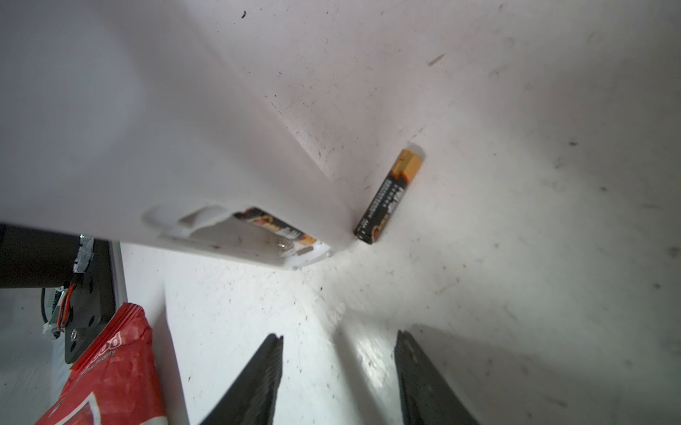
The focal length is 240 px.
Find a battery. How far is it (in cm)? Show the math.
Position in the image: (408, 164)
Opposite edges: (362, 240), (414, 152)
Size in the image = √((414 - 362)² + (240 - 152)²) = 102 px
Actual size ≈ 4.4 cm
Distance = focal length · actual size / size in the image = 240 · 4.4 / 102 = 10.4 cm
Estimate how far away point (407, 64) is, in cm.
12.4
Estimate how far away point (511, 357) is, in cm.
8.1
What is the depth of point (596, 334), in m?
0.073
